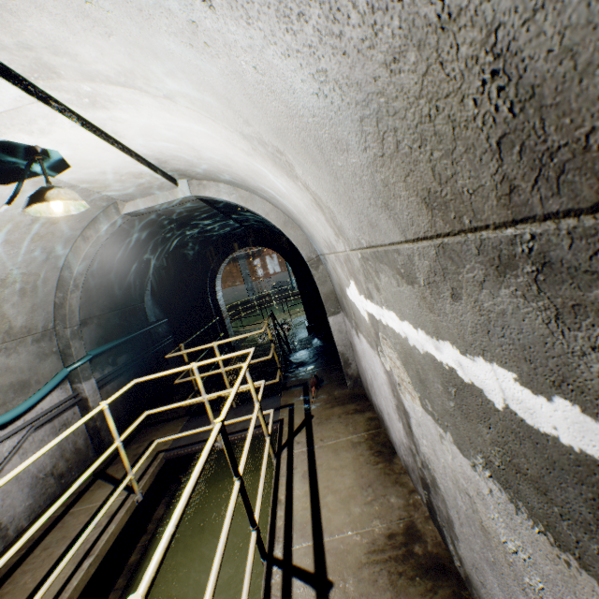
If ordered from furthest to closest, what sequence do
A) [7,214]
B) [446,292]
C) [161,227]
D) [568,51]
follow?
[161,227], [7,214], [446,292], [568,51]

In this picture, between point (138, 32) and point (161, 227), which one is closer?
point (138, 32)

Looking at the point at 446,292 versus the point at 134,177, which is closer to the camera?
the point at 446,292

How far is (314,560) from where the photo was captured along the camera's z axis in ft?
7.67

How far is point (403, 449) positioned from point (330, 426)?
4.74 feet

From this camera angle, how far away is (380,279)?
1.61 m

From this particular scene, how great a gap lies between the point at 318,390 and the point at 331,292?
69.5 inches

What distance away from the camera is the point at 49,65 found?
1822mm

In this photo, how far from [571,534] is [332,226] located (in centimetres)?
179

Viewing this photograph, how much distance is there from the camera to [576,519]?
725mm

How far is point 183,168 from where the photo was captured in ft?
12.8

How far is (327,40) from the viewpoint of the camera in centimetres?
67

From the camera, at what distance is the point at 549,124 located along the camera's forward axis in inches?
15.7

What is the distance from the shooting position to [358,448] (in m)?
3.46

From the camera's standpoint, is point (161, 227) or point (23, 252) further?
point (161, 227)

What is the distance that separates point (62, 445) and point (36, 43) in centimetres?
501

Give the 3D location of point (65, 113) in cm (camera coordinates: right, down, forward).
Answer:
(-176, -140, 225)

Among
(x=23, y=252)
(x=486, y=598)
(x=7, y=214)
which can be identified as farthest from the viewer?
(x=23, y=252)

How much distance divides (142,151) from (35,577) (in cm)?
441

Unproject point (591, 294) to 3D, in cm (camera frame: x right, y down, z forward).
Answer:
(46, -1, 47)

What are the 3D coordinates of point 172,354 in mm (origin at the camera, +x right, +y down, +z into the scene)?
(-2276, 983, 5375)

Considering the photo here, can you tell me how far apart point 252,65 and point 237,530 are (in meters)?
4.97

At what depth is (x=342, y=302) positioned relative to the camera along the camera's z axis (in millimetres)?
4148
